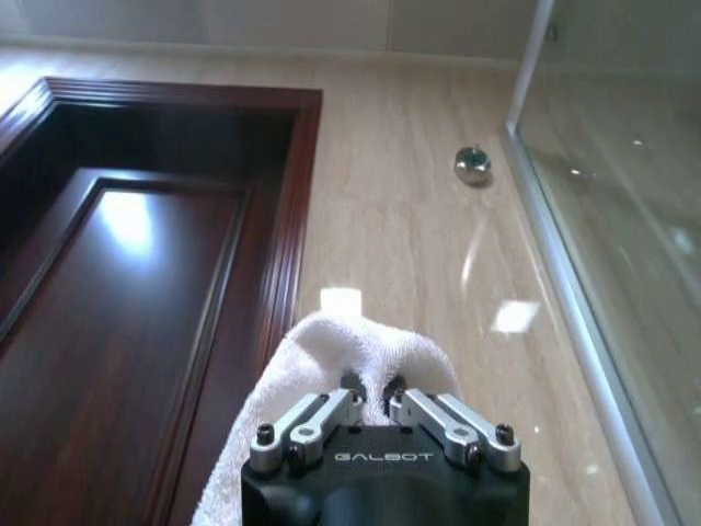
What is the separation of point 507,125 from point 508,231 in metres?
0.316

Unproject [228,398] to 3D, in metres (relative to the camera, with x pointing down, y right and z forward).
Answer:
(0.186, -0.244, 0.679)

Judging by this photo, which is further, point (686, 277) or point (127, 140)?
point (127, 140)

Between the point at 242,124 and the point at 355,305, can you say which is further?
the point at 242,124

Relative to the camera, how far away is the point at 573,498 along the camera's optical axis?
0.513 metres

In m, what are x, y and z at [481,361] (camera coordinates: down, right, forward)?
(0.123, 0.222, 0.629)

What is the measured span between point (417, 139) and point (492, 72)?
0.446 metres

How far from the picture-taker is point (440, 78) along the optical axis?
119.9 cm

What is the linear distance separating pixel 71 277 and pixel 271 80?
698mm

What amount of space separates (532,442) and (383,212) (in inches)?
18.14

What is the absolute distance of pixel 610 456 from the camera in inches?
21.55

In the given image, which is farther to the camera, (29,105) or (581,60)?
(29,105)

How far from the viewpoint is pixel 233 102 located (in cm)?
103.8

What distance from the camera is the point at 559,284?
712mm

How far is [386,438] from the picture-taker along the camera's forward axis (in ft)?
0.481

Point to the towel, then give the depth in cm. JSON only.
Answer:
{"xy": [351, 351], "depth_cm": 22.4}

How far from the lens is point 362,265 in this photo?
73.8cm

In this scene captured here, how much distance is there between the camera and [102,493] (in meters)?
0.587
